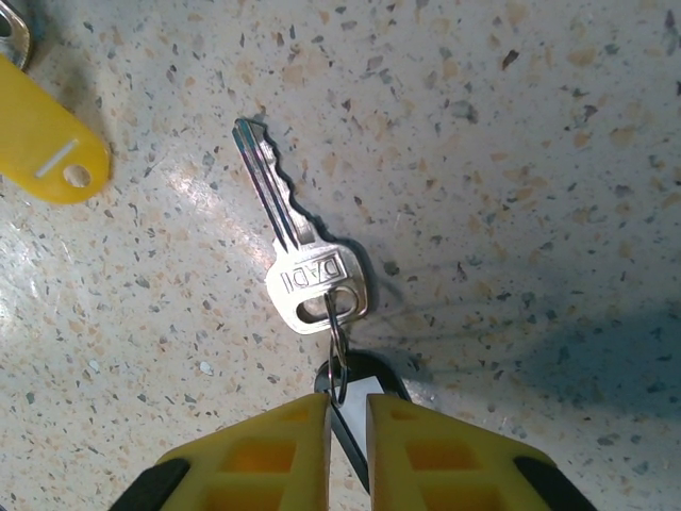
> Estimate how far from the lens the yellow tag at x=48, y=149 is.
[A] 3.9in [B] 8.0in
[A] 3.9in
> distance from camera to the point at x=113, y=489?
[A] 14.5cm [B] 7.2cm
[A] 14.5cm
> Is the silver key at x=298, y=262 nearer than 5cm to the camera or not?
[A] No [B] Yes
[A] No
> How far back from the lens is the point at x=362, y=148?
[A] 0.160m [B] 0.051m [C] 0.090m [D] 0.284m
[C] 0.090m
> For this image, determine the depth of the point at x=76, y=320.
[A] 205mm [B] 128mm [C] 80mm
[B] 128mm
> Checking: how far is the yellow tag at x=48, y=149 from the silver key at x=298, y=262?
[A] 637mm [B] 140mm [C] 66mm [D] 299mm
[C] 66mm
